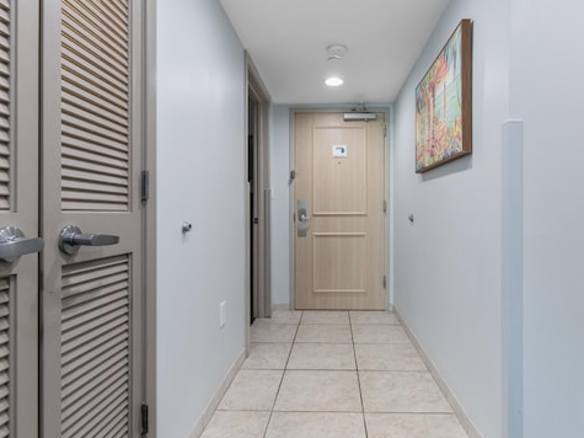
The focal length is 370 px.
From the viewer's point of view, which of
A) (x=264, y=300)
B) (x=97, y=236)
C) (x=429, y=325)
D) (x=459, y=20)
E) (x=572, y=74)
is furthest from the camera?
(x=264, y=300)

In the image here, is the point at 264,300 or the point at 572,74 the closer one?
the point at 572,74

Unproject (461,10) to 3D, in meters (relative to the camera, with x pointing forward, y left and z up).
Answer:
(1.70, -0.82, 1.00)

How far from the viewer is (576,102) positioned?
4.07 ft

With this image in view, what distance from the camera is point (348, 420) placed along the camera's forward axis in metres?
1.86

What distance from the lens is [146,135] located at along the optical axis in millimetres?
1288

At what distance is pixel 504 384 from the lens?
1.31 meters

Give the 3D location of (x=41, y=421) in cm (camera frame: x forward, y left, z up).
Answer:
(85, 53, -43)

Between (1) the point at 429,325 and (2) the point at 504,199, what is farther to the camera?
(1) the point at 429,325

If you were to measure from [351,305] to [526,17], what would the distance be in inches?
124

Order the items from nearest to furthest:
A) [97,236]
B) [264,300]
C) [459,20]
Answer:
[97,236], [459,20], [264,300]

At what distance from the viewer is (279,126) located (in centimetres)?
391

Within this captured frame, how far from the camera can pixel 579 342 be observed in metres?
1.27

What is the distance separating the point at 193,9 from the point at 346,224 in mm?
2643

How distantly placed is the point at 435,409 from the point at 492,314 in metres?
0.80

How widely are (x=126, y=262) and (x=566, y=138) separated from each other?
155cm

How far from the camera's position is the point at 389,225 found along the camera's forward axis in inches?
151

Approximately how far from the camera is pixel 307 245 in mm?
3941

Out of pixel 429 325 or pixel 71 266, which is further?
pixel 429 325

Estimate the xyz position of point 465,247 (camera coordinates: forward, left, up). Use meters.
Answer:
(1.71, -0.82, -0.13)

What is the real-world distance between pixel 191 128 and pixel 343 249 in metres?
2.56

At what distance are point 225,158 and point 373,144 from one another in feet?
6.86

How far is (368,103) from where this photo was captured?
380cm
